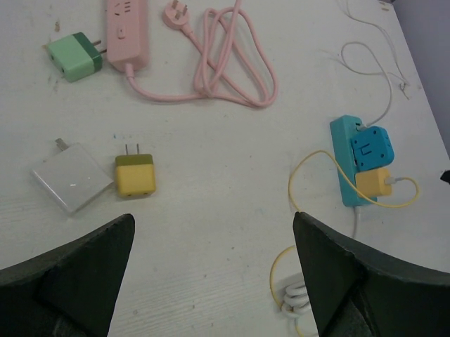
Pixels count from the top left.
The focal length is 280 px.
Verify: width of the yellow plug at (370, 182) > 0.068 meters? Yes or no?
No
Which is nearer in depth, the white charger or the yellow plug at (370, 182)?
The white charger
